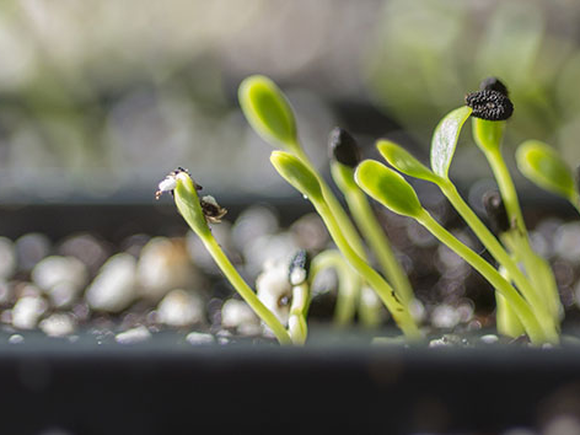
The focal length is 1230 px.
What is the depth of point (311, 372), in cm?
12.7
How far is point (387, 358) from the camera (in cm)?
12.6
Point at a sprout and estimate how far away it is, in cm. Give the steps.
Location: (320, 194)
Edge pixels: (243, 81), (420, 337)
Span in pixels = √((420 - 243)² + (337 - 81)²) = 311 px
Physical span ≈ 3.9 cm
Distance = focal length × physical span / span in pixels = 1230 × 3.9 / 311 = 15.4 cm
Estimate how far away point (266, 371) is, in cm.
12.7
